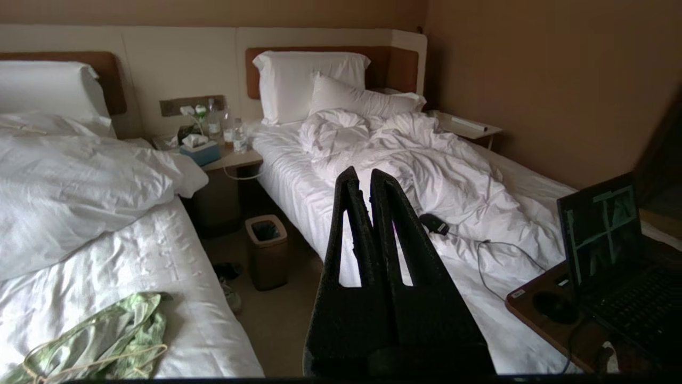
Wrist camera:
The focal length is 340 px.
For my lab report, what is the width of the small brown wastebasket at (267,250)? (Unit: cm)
19.2 centimetres

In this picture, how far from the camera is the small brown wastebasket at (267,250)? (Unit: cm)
163.1 centimetres

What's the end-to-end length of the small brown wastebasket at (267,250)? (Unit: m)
0.390 metres

